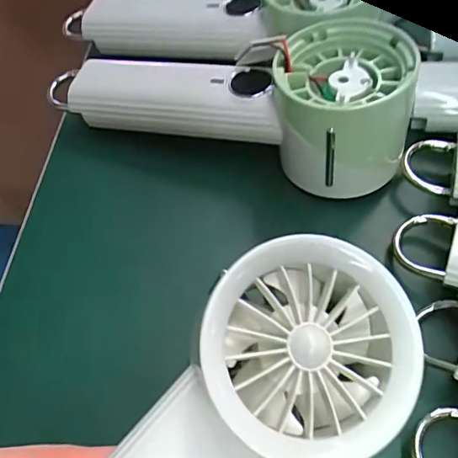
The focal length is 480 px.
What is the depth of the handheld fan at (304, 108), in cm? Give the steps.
Edges: (55, 78), (389, 180)
Real size: about 18.2 cm
Size in pixels = sqrt((389 - 55)^2 + (180 - 78)^2) = 349 px
Depth = focal length * real size / size in pixels = 480 * 18.2 / 349 = 25.0 cm
